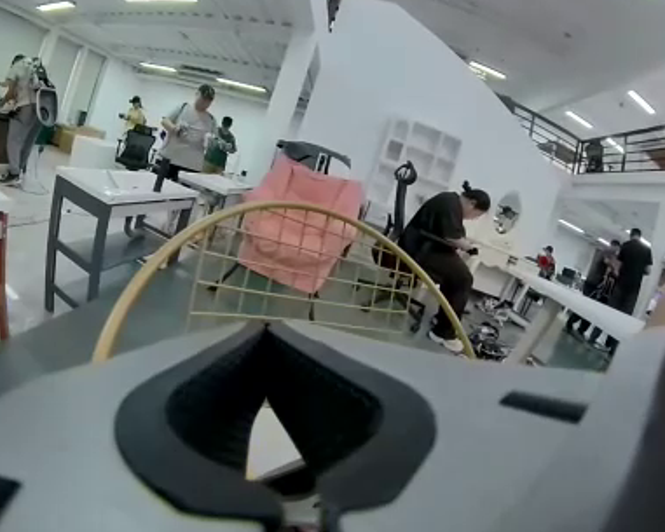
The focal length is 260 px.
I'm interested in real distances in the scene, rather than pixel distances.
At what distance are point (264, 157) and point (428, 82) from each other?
8.426 feet

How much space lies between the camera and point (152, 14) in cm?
218.3

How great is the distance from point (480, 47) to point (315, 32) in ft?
21.785

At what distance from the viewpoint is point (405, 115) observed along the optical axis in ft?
10.480

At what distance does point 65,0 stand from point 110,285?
464.3cm

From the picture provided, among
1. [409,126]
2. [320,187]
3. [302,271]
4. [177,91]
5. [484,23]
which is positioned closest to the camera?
[302,271]

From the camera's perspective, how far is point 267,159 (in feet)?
8.390

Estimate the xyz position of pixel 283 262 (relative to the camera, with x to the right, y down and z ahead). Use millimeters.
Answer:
(-245, -13, 1336)

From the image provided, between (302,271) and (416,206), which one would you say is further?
(416,206)

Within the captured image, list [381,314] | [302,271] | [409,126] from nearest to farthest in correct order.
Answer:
[302,271] < [381,314] < [409,126]

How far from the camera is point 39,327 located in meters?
0.598

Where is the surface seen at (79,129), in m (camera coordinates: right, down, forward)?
(-5.005, -2.489, 3.168)

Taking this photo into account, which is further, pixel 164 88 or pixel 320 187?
pixel 164 88

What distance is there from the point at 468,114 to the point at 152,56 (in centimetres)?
575.9

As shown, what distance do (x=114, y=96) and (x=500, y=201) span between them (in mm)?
7291

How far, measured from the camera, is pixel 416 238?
1901 millimetres

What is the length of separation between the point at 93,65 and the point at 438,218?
252.93 inches

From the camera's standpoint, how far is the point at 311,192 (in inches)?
68.11

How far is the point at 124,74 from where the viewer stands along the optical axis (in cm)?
326.9

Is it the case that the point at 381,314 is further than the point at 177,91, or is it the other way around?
the point at 177,91

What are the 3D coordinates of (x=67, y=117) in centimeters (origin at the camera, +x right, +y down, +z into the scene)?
(-526.3, -272.4, 293.7)

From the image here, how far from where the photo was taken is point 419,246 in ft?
6.195

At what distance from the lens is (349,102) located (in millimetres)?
3134
